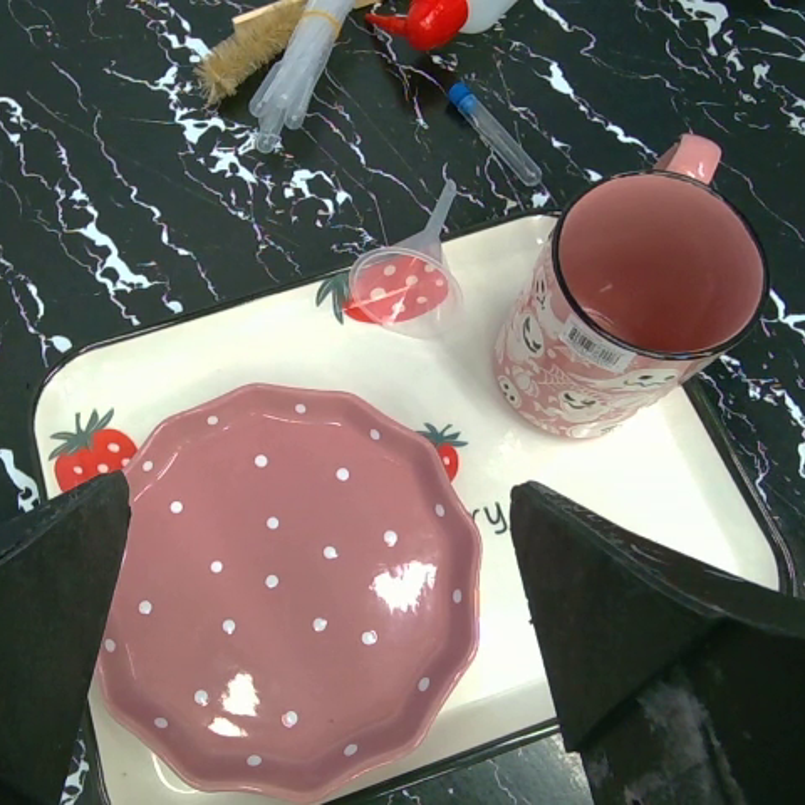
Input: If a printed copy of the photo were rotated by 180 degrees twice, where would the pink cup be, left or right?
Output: right
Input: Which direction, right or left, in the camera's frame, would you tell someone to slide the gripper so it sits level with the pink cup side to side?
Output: right
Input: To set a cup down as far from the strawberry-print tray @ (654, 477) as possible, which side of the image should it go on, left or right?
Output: left
